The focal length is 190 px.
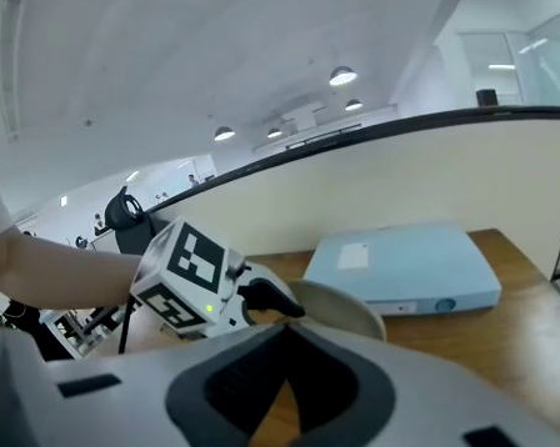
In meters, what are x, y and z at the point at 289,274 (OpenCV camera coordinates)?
(0.025, 0.140, 0.511)

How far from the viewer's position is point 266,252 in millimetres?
631

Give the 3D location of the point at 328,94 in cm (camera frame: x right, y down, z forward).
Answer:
(148.8, -413.4, 522.2)

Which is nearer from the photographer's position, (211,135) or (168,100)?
(168,100)

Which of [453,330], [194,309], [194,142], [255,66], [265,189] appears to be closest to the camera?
[194,309]

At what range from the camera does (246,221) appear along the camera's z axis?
616 mm

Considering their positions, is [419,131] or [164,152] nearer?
[419,131]

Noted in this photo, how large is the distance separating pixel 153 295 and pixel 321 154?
0.427m

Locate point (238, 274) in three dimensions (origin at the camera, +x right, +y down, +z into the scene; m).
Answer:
(-0.053, 0.063, 0.229)

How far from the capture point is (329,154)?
425 mm

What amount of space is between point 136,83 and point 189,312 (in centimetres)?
457.3

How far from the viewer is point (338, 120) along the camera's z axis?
6235 mm

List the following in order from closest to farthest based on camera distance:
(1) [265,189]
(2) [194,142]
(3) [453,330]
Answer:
(3) [453,330], (1) [265,189], (2) [194,142]

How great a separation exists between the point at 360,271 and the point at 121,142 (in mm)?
5511

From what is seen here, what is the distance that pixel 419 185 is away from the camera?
357 millimetres

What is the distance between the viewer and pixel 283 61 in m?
3.440

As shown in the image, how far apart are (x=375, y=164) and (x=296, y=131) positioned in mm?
6873

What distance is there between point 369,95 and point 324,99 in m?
1.505

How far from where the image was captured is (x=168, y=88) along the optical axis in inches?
125.99

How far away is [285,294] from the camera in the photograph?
254 mm

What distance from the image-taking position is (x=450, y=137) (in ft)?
0.957

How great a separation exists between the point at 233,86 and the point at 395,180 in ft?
16.368

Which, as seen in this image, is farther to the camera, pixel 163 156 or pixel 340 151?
pixel 163 156
